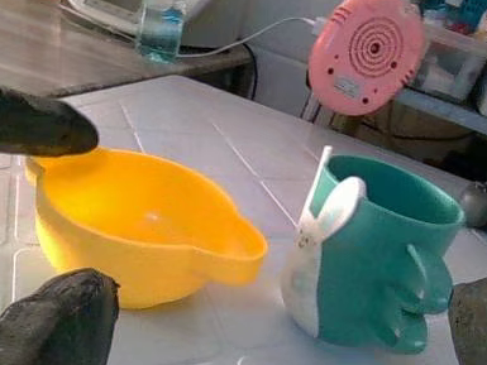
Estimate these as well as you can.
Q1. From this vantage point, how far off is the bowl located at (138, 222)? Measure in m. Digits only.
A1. 0.323

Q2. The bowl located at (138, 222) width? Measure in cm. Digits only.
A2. 11.0

